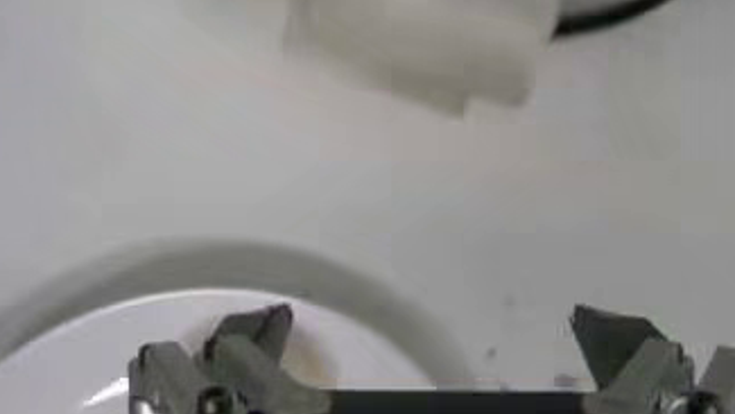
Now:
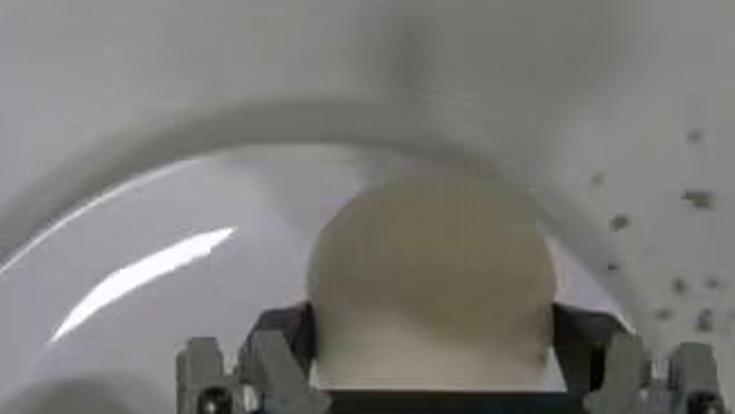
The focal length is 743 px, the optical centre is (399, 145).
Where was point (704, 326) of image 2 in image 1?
out of view
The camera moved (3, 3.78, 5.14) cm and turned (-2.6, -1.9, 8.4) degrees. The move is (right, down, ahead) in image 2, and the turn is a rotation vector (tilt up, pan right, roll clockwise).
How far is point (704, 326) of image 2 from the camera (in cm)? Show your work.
Match in image 1: out of view, so can't triangulate
Depth by eye ≈ 37.4 cm
